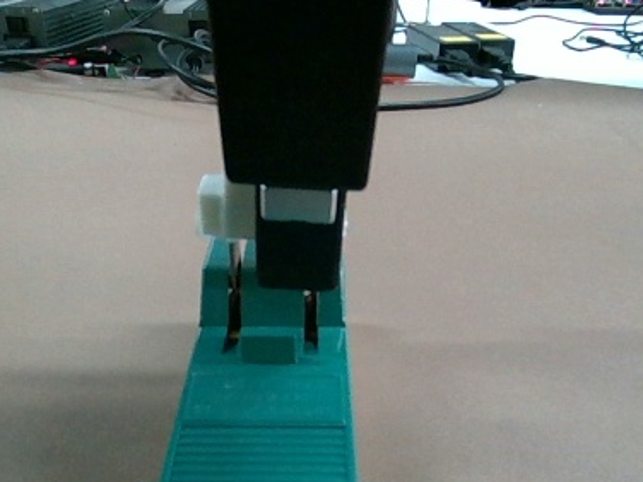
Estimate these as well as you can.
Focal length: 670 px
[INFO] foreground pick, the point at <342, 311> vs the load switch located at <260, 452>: load switch located at <260, 452>
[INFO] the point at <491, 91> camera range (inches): 22.7
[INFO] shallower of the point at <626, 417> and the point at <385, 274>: point at <626, 417>
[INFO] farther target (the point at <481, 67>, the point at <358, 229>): point at <481, 67>
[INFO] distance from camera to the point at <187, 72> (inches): 22.1
